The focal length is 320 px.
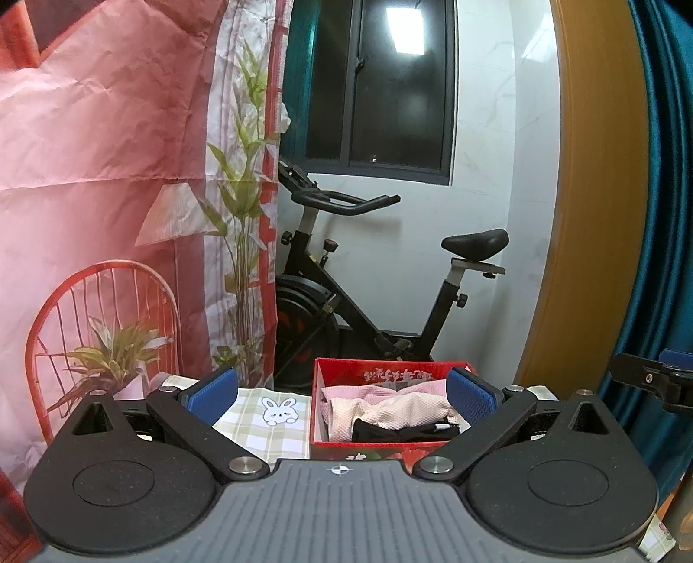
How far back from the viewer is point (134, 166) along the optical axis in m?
0.478

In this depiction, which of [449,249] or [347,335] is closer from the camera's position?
[449,249]

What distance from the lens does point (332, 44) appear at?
1388mm

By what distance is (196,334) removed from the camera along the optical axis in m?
0.776

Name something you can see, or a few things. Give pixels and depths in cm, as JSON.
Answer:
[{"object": "glossy red cardboard box", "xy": [392, 373], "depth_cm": 60.8}]

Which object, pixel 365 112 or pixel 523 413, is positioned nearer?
pixel 523 413

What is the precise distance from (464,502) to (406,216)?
1419 mm

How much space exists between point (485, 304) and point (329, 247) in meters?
0.771

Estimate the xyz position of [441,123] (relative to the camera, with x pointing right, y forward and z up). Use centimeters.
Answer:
(47.7, 134.8, 81.7)

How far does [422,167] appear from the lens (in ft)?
4.715

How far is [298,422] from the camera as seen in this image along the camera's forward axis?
599 millimetres

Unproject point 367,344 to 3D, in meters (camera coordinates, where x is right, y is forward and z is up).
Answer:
(0.102, 1.268, -0.200)

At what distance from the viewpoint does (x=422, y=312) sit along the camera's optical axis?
1.477 meters

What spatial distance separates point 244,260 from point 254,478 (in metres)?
0.945

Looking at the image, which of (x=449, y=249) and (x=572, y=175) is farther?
(x=449, y=249)

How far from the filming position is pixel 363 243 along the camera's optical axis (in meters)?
1.463

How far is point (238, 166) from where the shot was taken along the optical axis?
821 millimetres

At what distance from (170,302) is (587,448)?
2.462 feet
